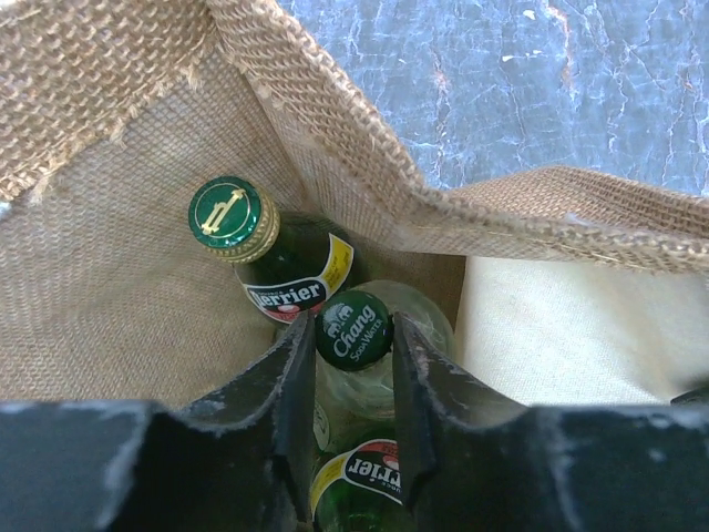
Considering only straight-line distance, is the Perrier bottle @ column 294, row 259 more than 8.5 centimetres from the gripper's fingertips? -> no
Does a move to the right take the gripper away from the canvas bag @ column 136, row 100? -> yes
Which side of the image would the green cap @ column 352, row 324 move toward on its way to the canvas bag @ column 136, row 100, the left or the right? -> left
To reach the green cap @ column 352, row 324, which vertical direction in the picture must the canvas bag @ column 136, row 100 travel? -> down
